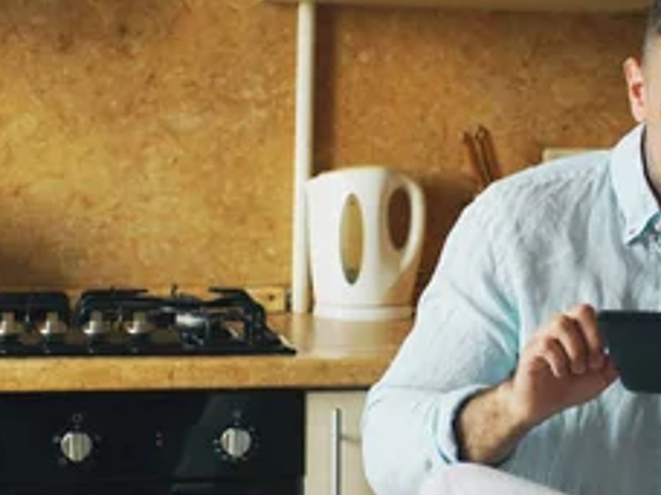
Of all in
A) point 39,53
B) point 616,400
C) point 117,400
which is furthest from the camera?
point 39,53

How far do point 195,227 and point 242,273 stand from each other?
108mm

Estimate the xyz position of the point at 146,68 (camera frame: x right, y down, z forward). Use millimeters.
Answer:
(-296, -290, 2913)

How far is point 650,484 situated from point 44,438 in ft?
2.70

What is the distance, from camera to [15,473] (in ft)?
7.64

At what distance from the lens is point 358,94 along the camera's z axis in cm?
297

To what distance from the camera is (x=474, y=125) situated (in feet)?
9.83

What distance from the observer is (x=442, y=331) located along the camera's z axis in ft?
6.40

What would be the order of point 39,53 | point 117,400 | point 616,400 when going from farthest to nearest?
1. point 39,53
2. point 117,400
3. point 616,400

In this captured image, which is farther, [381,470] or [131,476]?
[131,476]

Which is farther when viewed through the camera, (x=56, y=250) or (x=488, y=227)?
(x=56, y=250)

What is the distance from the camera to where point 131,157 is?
115 inches

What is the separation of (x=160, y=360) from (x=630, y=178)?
2.33 ft

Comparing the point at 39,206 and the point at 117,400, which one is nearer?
the point at 117,400

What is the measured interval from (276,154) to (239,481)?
75 centimetres

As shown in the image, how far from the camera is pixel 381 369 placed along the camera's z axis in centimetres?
236

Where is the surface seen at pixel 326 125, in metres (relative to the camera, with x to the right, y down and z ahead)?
(-0.01, -0.20, 2.96)

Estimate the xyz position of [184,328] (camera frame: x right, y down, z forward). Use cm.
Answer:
(-20, 11, 245)

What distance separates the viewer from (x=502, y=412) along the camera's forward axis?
5.53 feet

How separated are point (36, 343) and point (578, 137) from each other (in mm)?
1065

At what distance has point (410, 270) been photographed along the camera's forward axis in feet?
9.19

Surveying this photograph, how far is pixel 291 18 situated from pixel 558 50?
18.1 inches

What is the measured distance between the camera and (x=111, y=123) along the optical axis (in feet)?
9.55
